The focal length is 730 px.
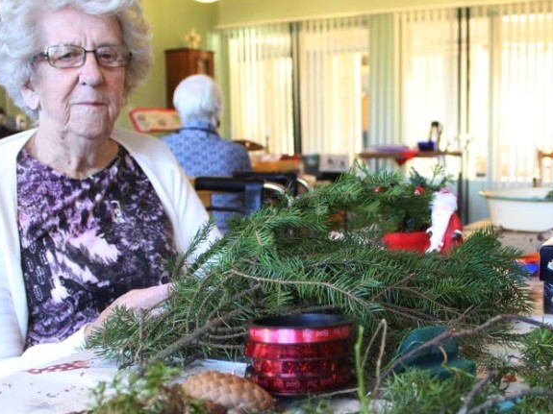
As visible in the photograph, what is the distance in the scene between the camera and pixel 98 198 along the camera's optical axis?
59.2 inches

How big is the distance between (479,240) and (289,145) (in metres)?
7.00

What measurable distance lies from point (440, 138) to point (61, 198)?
5.85 meters

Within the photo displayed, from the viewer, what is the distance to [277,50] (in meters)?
7.83

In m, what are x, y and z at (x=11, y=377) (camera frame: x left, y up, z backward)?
(0.30, -0.20, -0.86)

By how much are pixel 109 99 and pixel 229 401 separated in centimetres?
101

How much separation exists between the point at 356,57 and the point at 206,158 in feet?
14.6

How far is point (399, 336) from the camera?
79 cm

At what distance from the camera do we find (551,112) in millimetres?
6600

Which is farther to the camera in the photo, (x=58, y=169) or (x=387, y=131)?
(x=387, y=131)

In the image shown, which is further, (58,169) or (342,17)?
(342,17)

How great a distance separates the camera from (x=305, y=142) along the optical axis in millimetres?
7832

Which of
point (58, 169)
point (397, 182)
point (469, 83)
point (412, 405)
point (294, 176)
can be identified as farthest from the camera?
point (469, 83)

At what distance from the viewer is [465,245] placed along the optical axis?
0.99 metres

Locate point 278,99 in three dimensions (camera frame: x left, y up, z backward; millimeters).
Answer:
(-25, 1169, -7917)

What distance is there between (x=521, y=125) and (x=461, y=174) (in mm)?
726

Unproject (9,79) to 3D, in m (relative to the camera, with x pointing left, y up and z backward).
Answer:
(0.55, 0.26, -1.54)

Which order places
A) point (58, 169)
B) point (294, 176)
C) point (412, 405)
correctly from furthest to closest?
point (294, 176) > point (58, 169) > point (412, 405)

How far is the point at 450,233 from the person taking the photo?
1332 millimetres

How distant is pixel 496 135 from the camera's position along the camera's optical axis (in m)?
6.85

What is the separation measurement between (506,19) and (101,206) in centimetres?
596

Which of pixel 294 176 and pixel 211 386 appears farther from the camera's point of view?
pixel 294 176

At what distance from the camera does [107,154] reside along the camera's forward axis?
1587mm
